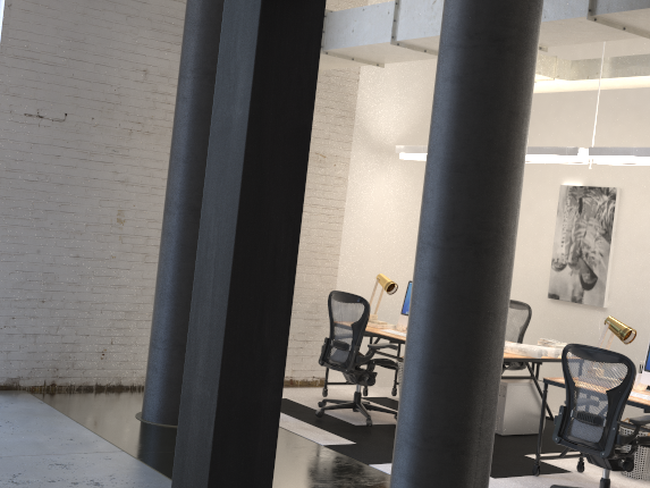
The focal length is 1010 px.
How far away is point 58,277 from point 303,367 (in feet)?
8.98

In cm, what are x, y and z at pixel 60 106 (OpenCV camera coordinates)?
(-222, -116, 844)

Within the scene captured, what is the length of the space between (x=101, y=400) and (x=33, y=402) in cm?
60

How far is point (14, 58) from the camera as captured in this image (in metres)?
8.18

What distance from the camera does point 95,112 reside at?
862 centimetres

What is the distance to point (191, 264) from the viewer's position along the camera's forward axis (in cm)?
770

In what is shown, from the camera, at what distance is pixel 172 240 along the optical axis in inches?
305

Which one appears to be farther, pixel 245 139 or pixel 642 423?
pixel 642 423

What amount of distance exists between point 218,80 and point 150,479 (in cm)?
449

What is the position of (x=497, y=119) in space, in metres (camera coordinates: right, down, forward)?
(0.88, -0.64, 5.16)

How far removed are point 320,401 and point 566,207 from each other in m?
3.26

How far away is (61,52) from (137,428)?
126 inches

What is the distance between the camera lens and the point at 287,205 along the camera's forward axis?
2.12m

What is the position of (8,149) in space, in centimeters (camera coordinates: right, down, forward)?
(-259, -78, 821)

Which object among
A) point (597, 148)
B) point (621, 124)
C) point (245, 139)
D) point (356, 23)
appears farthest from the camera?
point (621, 124)

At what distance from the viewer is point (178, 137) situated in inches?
305

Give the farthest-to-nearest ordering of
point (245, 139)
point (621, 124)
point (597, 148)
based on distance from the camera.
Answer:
point (621, 124)
point (597, 148)
point (245, 139)

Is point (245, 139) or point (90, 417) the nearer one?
point (245, 139)

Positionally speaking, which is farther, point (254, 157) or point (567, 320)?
point (567, 320)

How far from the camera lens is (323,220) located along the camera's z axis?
397 inches

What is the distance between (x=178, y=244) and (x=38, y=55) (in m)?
2.09

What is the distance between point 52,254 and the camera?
8505 millimetres

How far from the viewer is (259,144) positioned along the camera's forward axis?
81.2 inches
